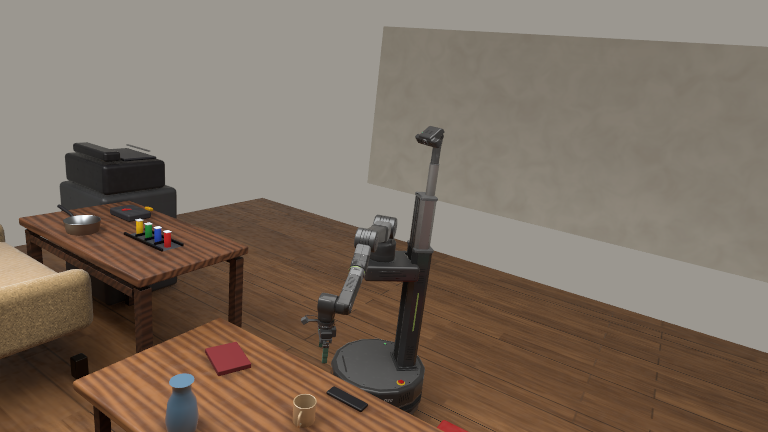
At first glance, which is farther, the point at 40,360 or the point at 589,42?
the point at 589,42

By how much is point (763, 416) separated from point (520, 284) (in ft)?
7.056

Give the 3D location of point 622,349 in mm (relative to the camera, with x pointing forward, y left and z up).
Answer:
(3819, -1916, -1073)

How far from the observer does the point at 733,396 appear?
3350mm

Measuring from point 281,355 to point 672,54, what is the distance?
604.4 centimetres

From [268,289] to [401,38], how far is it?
208.61 inches

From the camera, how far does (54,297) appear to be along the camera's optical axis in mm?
2409

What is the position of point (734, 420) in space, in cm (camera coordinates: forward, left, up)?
(308.5, -227.5, -132.7)

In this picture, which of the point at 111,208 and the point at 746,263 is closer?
the point at 111,208

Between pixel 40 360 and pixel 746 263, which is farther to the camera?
pixel 746 263

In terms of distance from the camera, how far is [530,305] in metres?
4.424

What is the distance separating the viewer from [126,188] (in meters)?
3.471

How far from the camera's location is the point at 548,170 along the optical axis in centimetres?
696.5

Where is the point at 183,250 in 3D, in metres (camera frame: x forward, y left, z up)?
(2.702, 1.140, -0.196)

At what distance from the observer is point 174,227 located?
3.044m

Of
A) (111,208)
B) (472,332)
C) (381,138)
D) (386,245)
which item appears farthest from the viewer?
(381,138)

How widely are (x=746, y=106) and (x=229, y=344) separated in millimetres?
6313

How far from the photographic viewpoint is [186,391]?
1.816 m

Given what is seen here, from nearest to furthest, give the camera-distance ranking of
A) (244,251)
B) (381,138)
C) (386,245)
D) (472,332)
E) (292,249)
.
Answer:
(386,245) < (244,251) < (472,332) < (292,249) < (381,138)

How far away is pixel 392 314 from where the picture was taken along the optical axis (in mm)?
3952

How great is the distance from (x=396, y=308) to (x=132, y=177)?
230.2cm

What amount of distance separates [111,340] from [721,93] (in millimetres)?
6820

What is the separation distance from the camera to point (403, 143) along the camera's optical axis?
8.168 m
